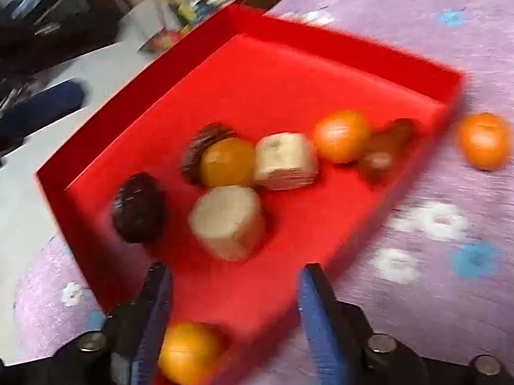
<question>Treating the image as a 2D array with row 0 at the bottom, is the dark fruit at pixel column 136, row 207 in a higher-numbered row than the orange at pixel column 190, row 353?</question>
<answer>yes</answer>
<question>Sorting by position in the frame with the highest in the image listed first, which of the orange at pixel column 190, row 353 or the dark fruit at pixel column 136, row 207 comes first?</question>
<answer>the dark fruit</answer>
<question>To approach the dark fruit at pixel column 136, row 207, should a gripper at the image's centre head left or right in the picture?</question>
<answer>left</answer>
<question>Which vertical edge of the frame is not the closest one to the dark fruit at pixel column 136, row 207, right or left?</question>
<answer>right</answer>
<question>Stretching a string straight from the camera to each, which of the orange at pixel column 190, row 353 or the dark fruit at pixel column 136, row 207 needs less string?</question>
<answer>the orange</answer>
